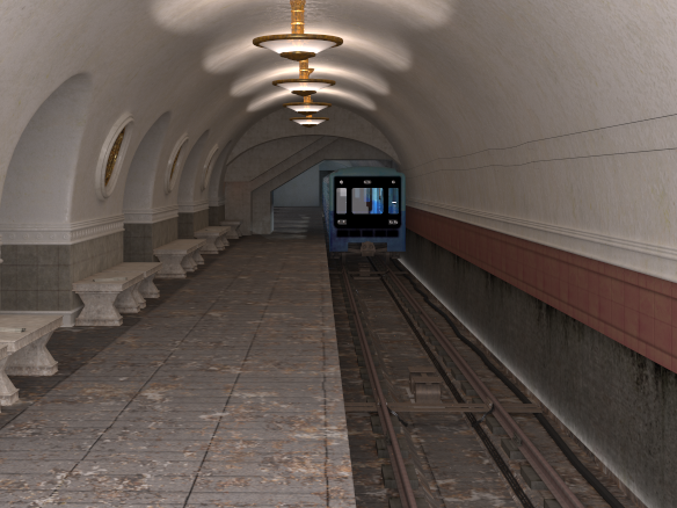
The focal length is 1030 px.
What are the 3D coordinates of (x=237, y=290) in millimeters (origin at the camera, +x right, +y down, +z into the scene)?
(-1597, 570, 16161)

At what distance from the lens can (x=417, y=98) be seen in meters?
18.5

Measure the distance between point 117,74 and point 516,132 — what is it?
4.84m

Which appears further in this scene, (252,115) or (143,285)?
(252,115)

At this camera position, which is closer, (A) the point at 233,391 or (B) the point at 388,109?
(A) the point at 233,391

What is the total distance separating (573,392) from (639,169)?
3740 mm

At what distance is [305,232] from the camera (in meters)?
34.1

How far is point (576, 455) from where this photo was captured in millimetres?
10612

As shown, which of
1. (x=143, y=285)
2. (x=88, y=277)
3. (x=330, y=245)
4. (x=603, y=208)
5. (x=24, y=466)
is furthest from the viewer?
(x=330, y=245)

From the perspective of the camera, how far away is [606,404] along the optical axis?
10.1 m

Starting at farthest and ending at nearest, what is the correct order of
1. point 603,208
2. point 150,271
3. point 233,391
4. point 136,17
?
1. point 150,271
2. point 136,17
3. point 603,208
4. point 233,391

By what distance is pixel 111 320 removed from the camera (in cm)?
1219

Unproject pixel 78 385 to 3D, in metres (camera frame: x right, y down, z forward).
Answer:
(-2.20, 1.11, 8.66)

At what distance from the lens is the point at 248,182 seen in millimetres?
32142

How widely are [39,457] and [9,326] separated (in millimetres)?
2405

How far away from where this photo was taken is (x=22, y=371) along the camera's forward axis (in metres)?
9.09

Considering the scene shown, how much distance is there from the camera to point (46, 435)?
22.9 ft

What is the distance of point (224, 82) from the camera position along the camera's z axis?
61.2 feet

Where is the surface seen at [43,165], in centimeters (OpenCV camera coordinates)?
(-347, -104, 1188)

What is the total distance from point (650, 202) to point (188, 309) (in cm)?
725

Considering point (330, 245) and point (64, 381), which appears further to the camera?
point (330, 245)

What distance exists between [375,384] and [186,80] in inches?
221

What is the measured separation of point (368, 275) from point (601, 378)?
2065cm
